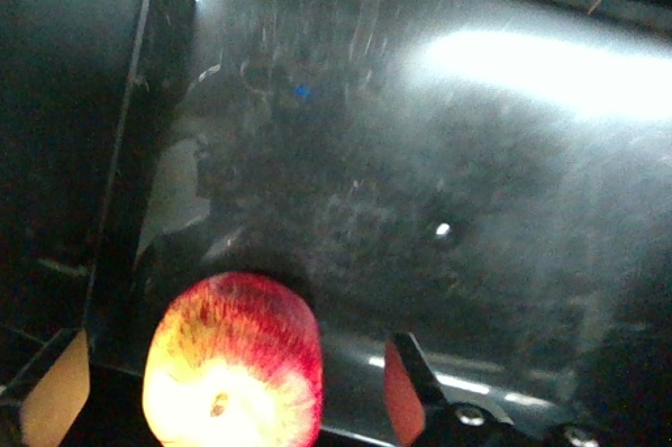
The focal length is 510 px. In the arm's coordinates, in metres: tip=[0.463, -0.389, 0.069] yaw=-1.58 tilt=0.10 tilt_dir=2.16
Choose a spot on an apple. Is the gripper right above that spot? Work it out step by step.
Apple: pixel (233, 369)
Spot straight below the gripper: (241, 346)
Error right in the image ~ -0.003 m
Error up in the image ~ -0.007 m
Image right, in the arm's axes = (cos(yaw), sin(yaw)) = (cos(-1.58), sin(-1.58)) = (-0.009, -1.000)
Image up, in the arm's axes = (-sin(yaw), cos(yaw)) = (1.000, -0.009)
Move = error right * image right + error up * image up = -0.003 * (-0.009, -1.000) + (-0.007) * (1.000, -0.009) = (-0.007, 0.003) m
New position = tip + move = (0.463, -0.389) + (-0.007, 0.003) = (0.456, -0.386) m
Length of the move = sqrt((-0.007)**2 + 0.003**2) = 0.008 m
Lined up (within 0.02 m)? 0.008 < 0.02, so yes
